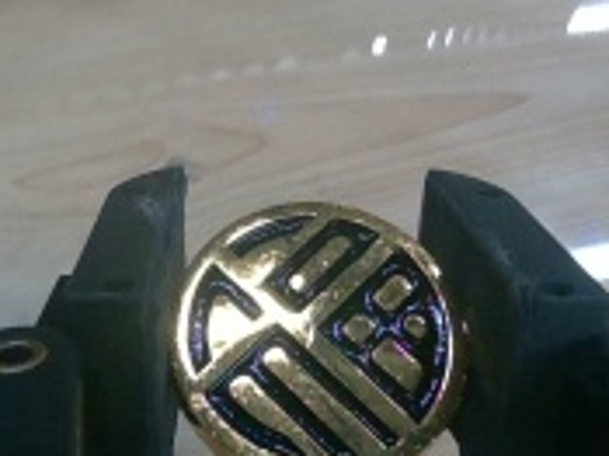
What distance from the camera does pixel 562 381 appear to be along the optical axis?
0.263 feet

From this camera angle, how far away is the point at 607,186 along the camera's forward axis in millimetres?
197

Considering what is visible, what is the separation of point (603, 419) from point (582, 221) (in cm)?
12.3

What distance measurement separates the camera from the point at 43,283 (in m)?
0.16

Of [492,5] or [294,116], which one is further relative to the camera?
[492,5]

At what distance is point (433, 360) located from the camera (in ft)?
0.30

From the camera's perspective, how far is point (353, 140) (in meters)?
0.19

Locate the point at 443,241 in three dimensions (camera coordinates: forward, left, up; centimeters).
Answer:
(10.1, -1.8, -0.2)

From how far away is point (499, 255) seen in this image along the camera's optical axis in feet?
0.28

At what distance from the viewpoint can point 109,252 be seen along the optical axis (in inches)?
3.32

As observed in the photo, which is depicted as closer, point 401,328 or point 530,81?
point 401,328

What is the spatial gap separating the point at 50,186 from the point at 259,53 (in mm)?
67

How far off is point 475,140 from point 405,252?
10.9cm

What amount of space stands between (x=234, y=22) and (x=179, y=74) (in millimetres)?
25

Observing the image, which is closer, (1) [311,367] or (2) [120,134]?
(1) [311,367]

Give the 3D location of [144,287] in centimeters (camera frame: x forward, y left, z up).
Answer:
(7.7, 1.7, -0.6)

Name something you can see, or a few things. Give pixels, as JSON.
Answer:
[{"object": "clear lid", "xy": [227, 15]}]

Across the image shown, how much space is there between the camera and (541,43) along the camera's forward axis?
0.22 m
